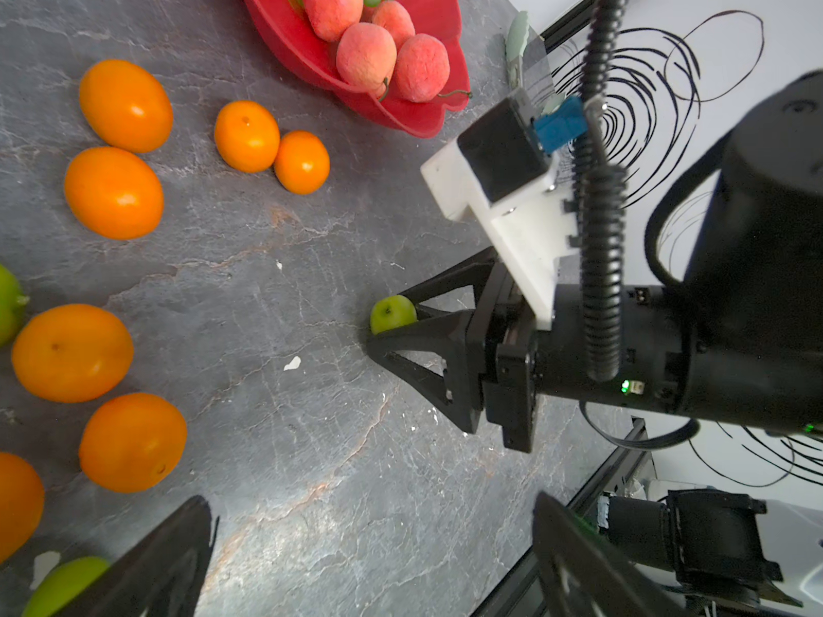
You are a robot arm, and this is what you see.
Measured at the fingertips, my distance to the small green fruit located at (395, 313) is 137 millimeters.
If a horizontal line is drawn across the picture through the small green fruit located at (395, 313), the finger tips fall below it.
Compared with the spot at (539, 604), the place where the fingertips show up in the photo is higher.
